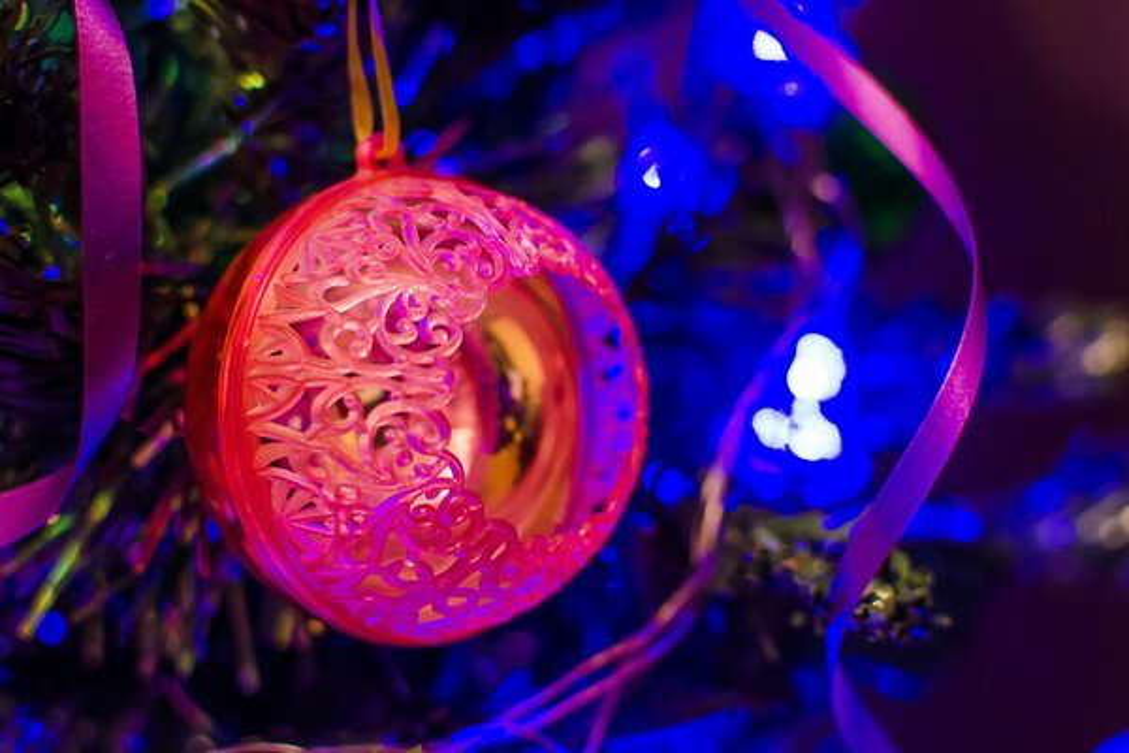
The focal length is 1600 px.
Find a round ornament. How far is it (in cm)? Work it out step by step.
Location: (416, 405)
Endpoints: (364, 149), (454, 639)
Span in the image = sqrt((454 - 364)^2 + (639 - 149)^2) = 498 px
Actual span: about 8.6 cm
Depth = focal length * actual span / span in the image = 1600 * 8.6 / 498 = 27.6 cm
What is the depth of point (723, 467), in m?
0.344
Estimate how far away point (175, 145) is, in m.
0.302
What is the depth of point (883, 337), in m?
0.365
